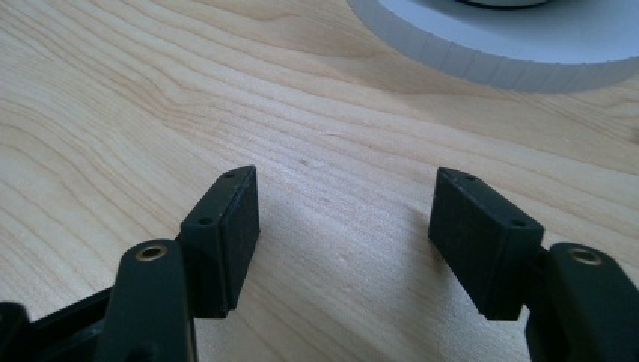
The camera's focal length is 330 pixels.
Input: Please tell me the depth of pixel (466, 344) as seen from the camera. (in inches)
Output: 3.6
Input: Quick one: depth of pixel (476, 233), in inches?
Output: 2.9
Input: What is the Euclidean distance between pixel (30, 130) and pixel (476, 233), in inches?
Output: 6.4
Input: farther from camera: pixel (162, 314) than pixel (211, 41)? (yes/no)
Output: No.
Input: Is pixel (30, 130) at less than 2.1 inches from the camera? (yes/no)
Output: No.
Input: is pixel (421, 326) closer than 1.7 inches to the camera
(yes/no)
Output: No.
